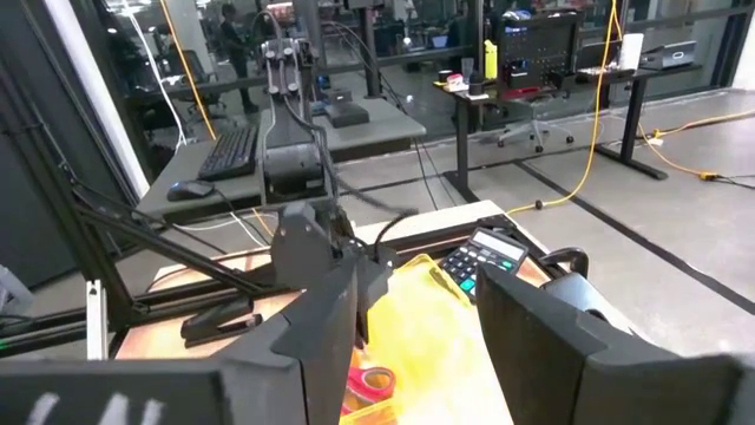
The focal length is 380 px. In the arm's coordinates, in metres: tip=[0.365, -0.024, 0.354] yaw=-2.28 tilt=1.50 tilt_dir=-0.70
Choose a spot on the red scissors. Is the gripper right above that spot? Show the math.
Red scissors: pixel (371, 383)
Where the gripper would land: below the image
Gap right in the image ≈ -0.066 m
Gap up in the image ≈ 0.266 m
Image right, in the arm's axes = (cos(yaw), sin(yaw)) = (cos(-2.28), sin(-2.28)) = (-0.651, -0.759)
Image up, in the arm's axes = (-sin(yaw), cos(yaw)) = (0.759, -0.651)
Move = gap right × image right + gap up × image up = -0.066 × (-0.651, -0.759) + 0.266 × (0.759, -0.651) = (0.245, -0.123) m
Target = tip + move = (0.365, -0.024) + (0.245, -0.123) = (0.610, -0.147) m
Distance to move = √(0.245² + (-0.123)²) = 0.274 m
Lined up (within 0.02 m)? 0.274 ≥ 0.02, so no
